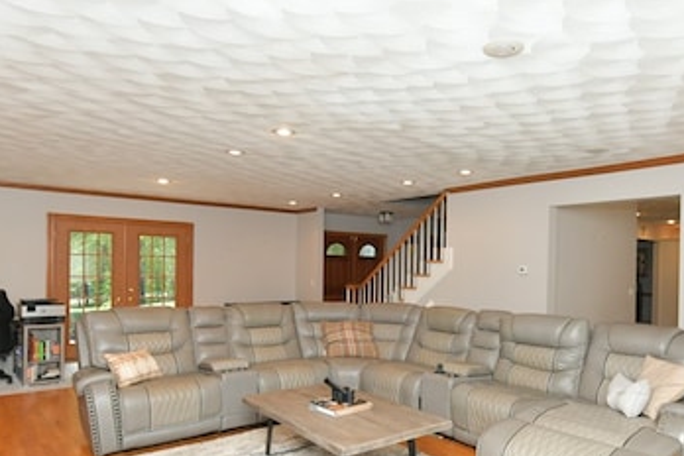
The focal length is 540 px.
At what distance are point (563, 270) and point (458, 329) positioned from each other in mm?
1623

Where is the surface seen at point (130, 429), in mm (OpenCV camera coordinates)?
(-1570, 1529, 4083)

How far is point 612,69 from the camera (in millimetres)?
2729

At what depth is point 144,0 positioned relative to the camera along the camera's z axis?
223cm

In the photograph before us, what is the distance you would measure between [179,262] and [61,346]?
227cm

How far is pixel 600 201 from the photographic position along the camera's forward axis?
5.28 m

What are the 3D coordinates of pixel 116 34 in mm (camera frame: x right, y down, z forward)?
(-976, -838, 2561)

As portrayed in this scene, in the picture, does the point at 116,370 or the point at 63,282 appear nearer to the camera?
the point at 116,370

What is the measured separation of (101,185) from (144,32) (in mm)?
5224

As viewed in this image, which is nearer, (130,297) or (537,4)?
(537,4)

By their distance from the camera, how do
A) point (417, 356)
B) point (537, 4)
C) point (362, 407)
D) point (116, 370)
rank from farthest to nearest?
1. point (417, 356)
2. point (116, 370)
3. point (362, 407)
4. point (537, 4)

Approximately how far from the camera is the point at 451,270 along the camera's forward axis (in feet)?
22.2

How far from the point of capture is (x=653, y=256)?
904 centimetres

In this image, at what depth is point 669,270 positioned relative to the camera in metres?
8.98

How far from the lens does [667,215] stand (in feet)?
26.6

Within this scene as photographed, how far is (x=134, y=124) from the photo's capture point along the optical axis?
411 cm

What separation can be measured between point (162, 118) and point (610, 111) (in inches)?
118

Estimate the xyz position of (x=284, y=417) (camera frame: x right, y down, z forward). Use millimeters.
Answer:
(-373, 1265, 3512)

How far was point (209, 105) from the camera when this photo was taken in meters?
3.58

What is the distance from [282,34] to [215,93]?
0.99 metres

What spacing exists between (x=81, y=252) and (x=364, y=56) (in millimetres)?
6633

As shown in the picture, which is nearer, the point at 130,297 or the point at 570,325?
the point at 570,325

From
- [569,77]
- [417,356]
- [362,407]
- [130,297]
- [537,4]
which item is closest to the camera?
[537,4]
